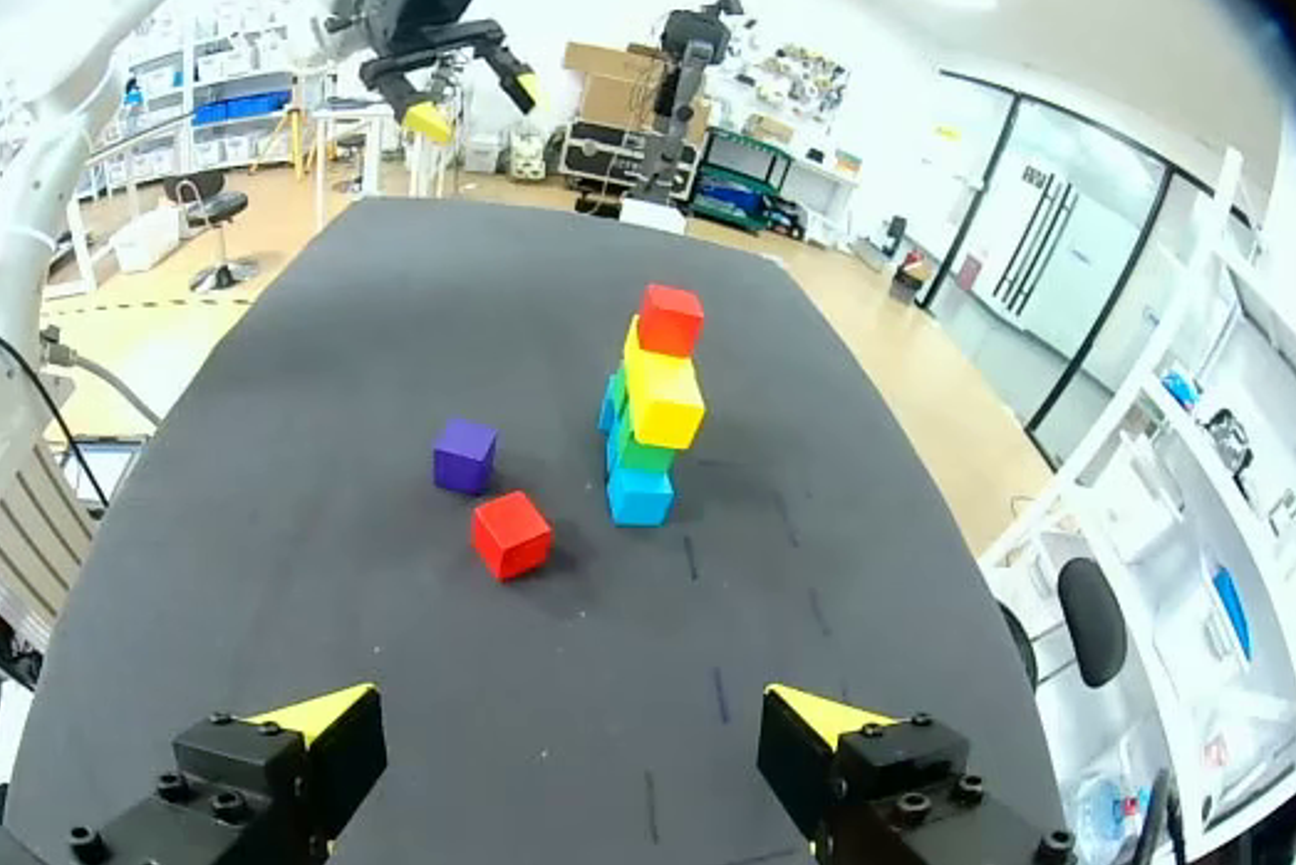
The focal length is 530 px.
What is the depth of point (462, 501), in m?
0.305
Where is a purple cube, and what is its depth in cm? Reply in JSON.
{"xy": [462, 454], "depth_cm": 28.8}
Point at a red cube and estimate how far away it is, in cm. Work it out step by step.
Pixel: (511, 534)
Edge pixels: (489, 502), (533, 568)
Apparent size = √((533 - 489)² + (568 - 502)²) = 79 px
Actual size ≈ 4.2 cm
Depth = focal length · actual size / apparent size = 530 · 4.2 / 79 = 28.2 cm
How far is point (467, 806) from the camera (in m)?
0.195
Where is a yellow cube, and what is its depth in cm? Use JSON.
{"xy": [660, 380], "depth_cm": 27.4}
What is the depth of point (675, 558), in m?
0.311
